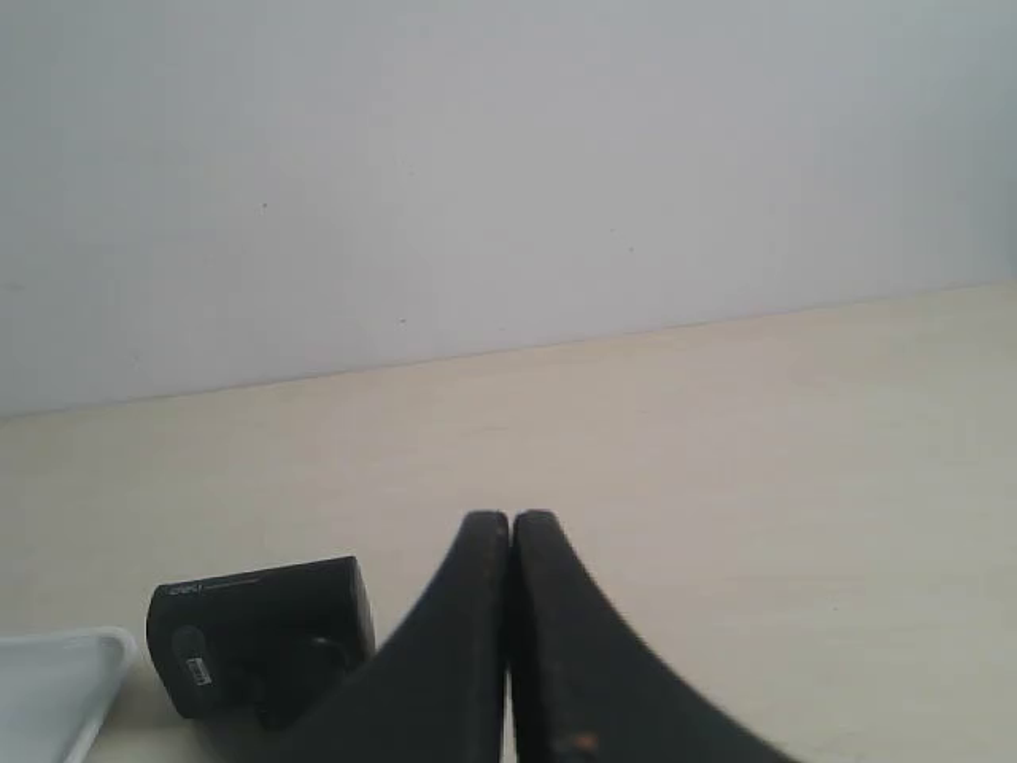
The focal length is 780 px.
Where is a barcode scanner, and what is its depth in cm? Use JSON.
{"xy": [262, 628], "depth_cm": 35.9}
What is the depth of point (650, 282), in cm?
66.4
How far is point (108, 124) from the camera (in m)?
0.574
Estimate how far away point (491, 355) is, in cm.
68.9
